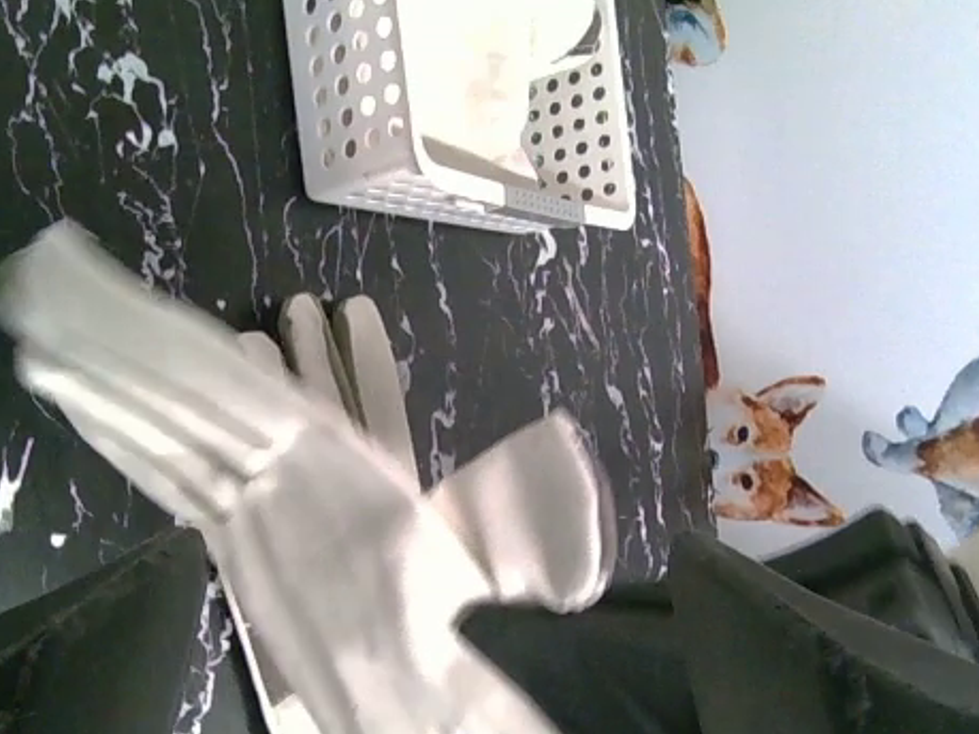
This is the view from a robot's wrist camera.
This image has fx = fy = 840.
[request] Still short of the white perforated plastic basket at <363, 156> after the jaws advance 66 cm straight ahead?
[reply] No
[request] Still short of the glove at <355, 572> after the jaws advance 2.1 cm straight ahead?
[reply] Yes
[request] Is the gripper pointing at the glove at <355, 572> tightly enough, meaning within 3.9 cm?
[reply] No
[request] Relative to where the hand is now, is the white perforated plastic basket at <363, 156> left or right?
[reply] The answer is left.
